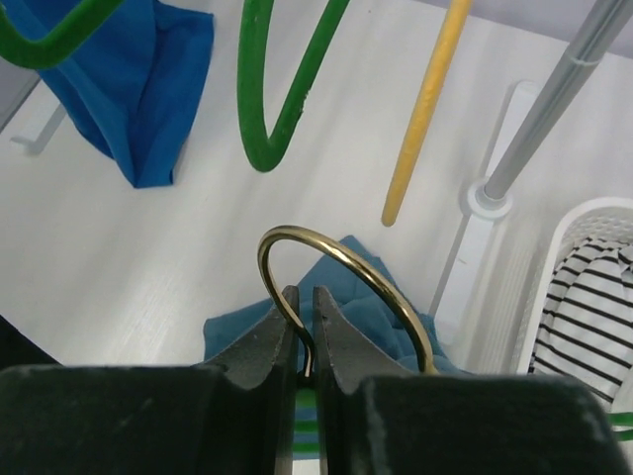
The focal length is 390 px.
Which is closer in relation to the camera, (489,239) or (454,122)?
(489,239)

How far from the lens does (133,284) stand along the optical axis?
1.627ft

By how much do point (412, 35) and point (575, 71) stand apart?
38.0cm

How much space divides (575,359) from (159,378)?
1.509 feet

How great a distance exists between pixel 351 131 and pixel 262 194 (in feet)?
0.504

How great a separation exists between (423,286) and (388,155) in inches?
7.22

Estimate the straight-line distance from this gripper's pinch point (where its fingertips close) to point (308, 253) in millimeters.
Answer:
344

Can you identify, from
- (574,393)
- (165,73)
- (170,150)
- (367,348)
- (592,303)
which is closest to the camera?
(574,393)

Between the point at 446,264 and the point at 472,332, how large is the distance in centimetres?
8.5

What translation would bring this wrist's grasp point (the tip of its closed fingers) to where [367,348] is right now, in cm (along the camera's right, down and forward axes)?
(1.5, 0.4, -6.1)

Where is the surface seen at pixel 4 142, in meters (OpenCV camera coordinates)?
(-0.471, -0.147, 0.578)

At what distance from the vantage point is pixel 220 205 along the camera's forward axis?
52.2 cm

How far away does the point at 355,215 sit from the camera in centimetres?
50.5

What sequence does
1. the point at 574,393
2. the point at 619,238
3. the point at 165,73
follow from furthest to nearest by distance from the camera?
the point at 165,73 → the point at 619,238 → the point at 574,393

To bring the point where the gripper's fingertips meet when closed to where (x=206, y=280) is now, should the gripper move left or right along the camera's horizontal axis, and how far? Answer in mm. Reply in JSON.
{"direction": "left", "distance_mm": 136}

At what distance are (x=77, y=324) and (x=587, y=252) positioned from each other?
2.028 ft

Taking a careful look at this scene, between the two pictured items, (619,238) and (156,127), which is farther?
(156,127)

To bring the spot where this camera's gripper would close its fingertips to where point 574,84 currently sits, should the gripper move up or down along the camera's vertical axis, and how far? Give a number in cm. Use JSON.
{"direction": "up", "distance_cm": 13.2}

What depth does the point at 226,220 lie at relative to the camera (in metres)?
0.514

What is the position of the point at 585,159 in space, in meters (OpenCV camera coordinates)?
(0.357, -0.108, 0.509)

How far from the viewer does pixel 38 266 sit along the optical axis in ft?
1.683

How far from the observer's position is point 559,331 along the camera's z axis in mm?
407

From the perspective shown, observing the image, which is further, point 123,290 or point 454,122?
point 454,122

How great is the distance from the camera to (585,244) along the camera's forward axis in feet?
1.463

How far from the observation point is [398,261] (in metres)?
0.483

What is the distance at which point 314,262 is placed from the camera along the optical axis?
489 millimetres

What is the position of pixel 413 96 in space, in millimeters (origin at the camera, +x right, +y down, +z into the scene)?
(140, -207, 555)
